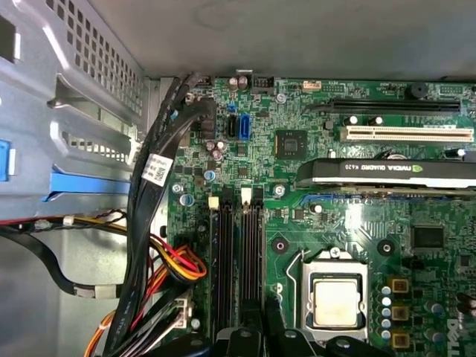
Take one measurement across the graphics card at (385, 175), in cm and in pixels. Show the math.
Real size ≈ 1.2 cm
Endpoints: (385, 160), (385, 184)
Apparent size = 184 − 160 = 24 px
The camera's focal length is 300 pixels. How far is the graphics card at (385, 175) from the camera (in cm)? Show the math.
Distance = focal length × real size / apparent size = 300 × 1.2 / 24 = 15.0 cm
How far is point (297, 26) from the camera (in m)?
0.15
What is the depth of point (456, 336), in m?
0.20
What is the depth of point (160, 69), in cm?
20.9
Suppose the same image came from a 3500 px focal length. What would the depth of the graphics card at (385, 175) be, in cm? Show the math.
Distance = focal length × real size / apparent size = 3500 × 1.2 / 24 = 175.0 cm
